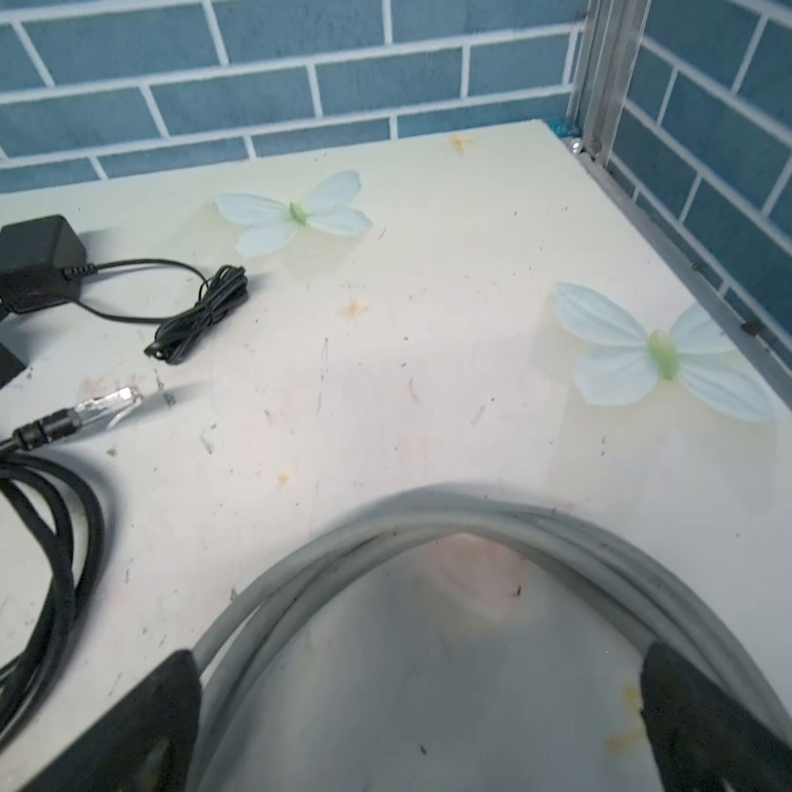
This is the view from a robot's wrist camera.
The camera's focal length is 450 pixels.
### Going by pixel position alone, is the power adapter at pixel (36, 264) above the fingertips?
yes

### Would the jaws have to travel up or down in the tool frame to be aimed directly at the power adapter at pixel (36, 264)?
up

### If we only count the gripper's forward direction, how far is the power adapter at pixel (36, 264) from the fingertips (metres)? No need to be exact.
about 0.19 m

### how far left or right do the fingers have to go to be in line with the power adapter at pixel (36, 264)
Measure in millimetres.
left: 202 mm

